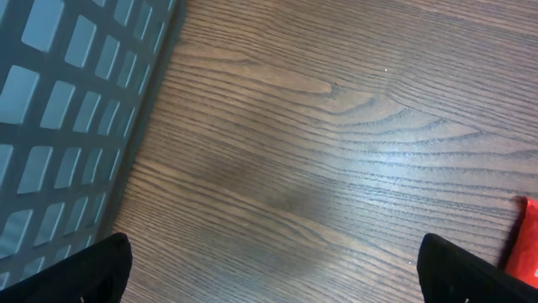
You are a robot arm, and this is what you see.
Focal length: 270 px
Given the gripper's current pointing direction, how far ahead of the fingertips is the grey basket at (87, 49) in millimeters?

90 millimetres.

Does the end effector need a leftward or rightward shift to align with the grey basket at (87, 49)?

Left.

